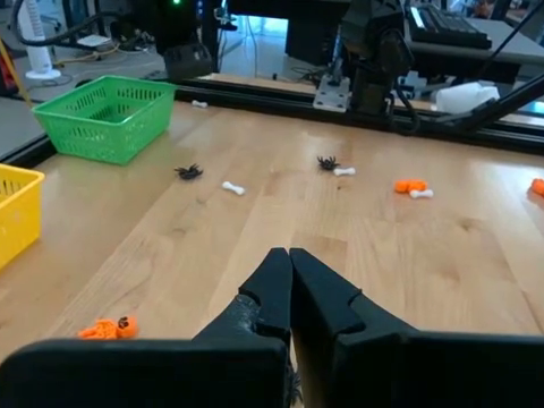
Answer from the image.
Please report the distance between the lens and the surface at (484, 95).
54.8 cm.
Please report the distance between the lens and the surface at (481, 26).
95.5 cm.
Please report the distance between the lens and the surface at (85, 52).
342.8 cm.
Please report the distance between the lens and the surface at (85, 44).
338.3 cm.
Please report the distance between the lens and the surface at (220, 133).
50.1 cm.
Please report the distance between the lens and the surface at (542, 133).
54.9 cm.
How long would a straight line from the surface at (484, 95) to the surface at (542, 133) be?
9.8 cm.
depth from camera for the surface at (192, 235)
31.9 cm.
